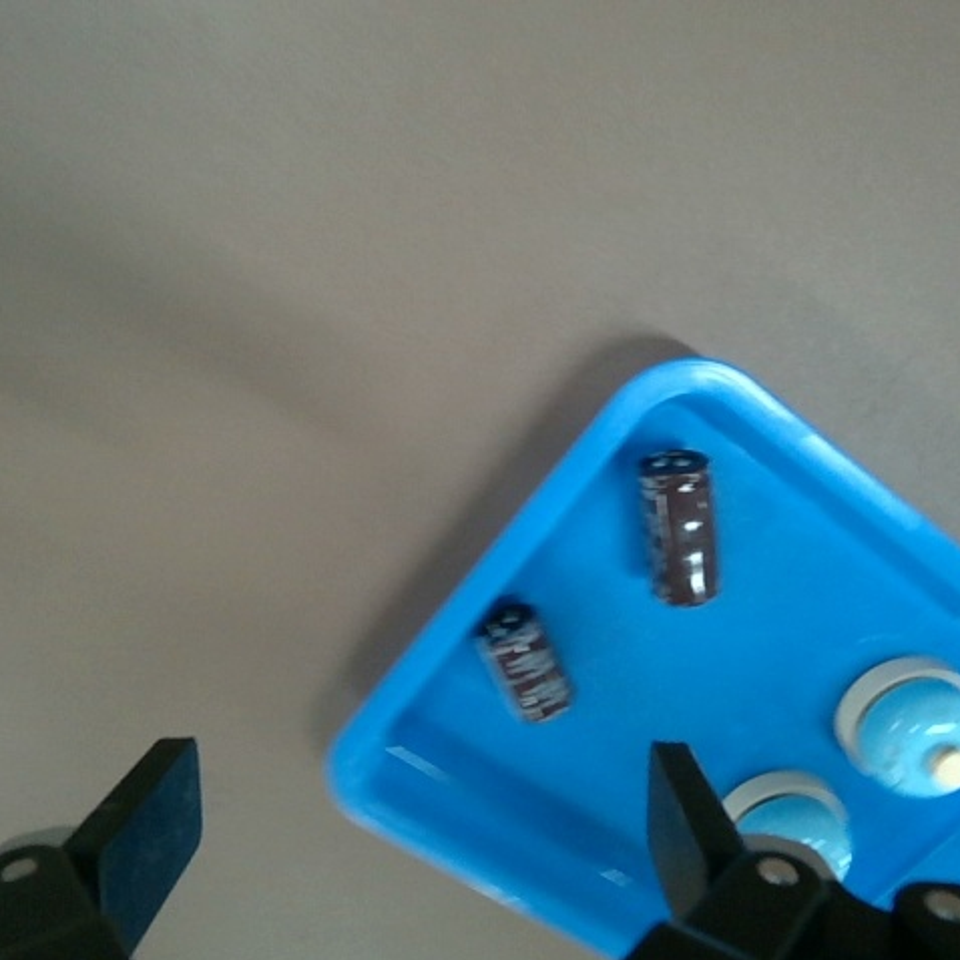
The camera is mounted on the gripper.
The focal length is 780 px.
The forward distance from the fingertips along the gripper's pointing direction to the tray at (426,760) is 8.3 in.
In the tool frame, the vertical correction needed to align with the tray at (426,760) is 3.5 in down.
